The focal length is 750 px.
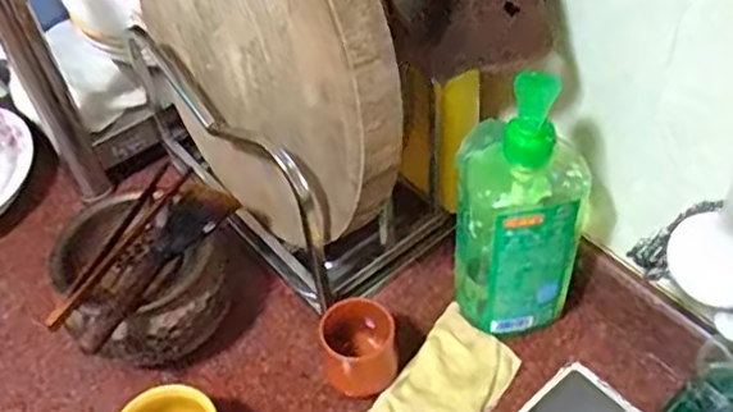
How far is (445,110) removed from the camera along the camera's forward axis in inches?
23.86

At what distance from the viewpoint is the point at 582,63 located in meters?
0.538

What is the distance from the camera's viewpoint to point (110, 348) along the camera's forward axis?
595 mm

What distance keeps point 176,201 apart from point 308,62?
20.1 centimetres

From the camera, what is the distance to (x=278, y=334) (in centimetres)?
67.5

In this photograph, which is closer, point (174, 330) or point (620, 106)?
point (620, 106)

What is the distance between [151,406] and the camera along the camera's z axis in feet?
1.862

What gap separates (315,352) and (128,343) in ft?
0.522

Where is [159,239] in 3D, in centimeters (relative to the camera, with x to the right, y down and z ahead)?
(-16.8, 2.8, 60.8)

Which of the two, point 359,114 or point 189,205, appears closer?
point 359,114

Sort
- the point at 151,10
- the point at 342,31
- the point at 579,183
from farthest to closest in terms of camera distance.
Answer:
the point at 151,10 → the point at 579,183 → the point at 342,31

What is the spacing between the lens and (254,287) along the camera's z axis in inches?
26.94

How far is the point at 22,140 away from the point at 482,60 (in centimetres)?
54.6

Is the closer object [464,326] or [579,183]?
[579,183]

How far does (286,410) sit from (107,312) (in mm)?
172

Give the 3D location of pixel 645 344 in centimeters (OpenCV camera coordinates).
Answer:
(23.8, 11.9, 63.8)

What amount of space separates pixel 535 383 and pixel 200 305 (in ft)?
0.942

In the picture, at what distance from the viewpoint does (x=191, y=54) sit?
0.670m

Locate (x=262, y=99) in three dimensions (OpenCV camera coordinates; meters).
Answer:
(-0.084, -0.087, 0.605)

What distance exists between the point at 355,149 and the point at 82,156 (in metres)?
0.368

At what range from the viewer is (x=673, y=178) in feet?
1.789

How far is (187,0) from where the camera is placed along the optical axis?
2.030ft

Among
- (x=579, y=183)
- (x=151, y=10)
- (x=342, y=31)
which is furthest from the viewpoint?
(x=151, y=10)
